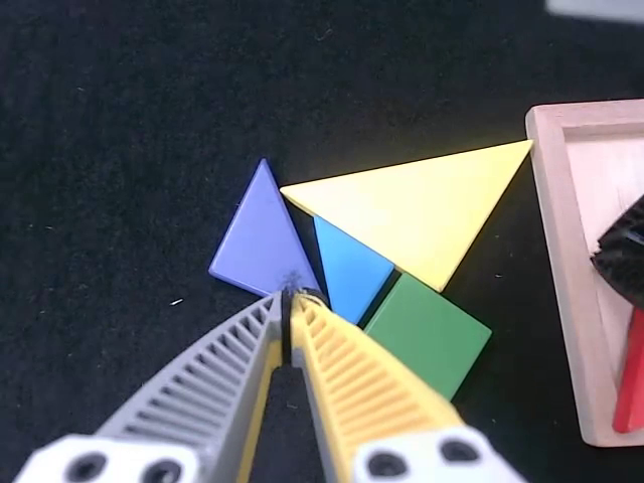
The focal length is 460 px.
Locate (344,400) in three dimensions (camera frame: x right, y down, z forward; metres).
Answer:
(0.006, 0.032, 0.089)

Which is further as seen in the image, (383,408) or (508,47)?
(508,47)

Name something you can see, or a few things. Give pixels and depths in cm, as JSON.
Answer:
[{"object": "desk", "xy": [101, 150], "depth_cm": 19.0}, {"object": "purple triangle", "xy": [256, 243], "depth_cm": 16.2}]

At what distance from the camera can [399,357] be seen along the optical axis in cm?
15.0

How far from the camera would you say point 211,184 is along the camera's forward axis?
0.607 feet

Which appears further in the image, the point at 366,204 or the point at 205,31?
the point at 205,31

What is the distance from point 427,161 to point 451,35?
2.66 inches

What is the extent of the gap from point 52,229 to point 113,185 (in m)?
0.03

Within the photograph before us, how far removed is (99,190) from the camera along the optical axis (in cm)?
18.5

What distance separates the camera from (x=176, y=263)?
0.577 feet

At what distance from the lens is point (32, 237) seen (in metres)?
0.18

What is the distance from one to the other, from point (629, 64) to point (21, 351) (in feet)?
0.86

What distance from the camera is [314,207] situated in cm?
16.6

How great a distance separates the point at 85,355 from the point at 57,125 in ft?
0.32

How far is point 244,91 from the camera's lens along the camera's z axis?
196 mm

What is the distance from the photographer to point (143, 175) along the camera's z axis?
0.612 feet

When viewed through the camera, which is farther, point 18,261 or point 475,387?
point 18,261

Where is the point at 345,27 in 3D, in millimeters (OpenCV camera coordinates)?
(15, -91, 202)
